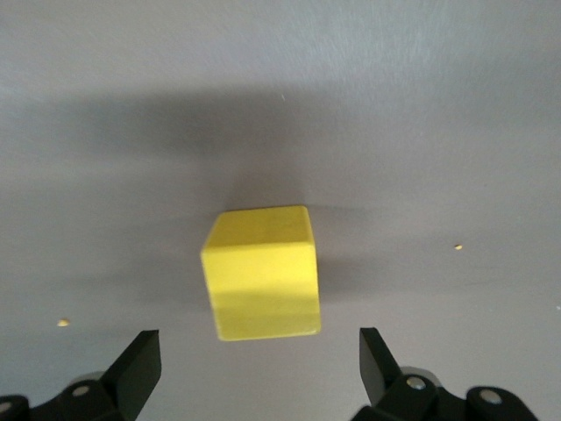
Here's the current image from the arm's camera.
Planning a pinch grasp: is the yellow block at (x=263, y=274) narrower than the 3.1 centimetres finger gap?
No.

